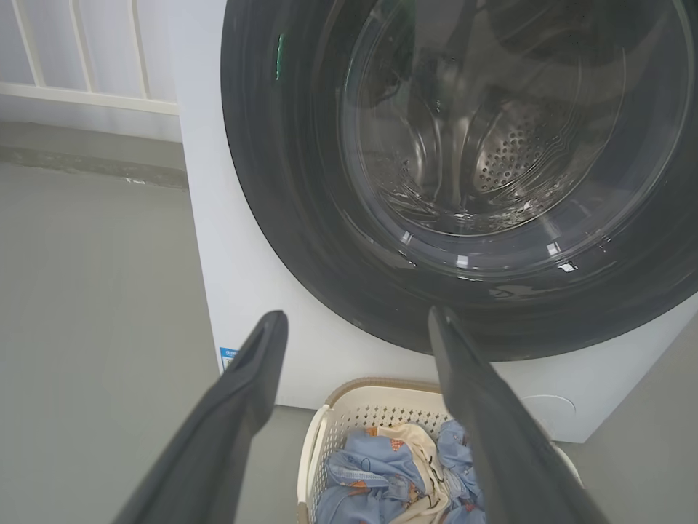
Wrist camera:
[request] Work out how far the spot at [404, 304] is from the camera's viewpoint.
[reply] About 39.3 centimetres
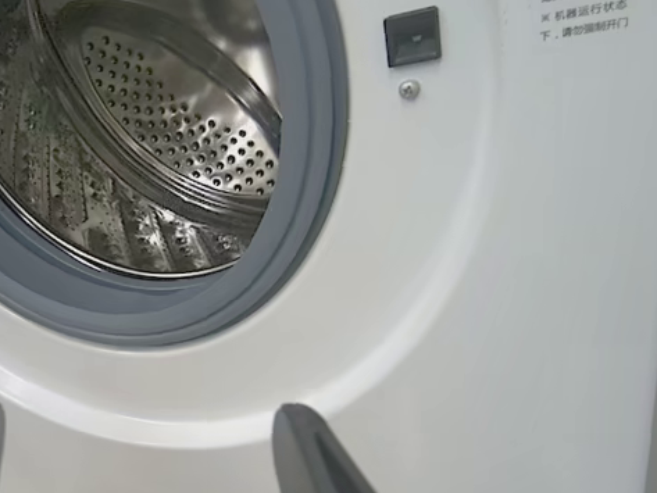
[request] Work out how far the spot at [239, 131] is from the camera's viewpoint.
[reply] About 71.6 centimetres
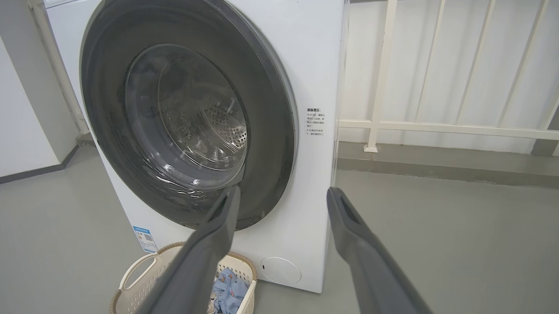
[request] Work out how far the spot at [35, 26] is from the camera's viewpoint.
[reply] About 123.6 centimetres
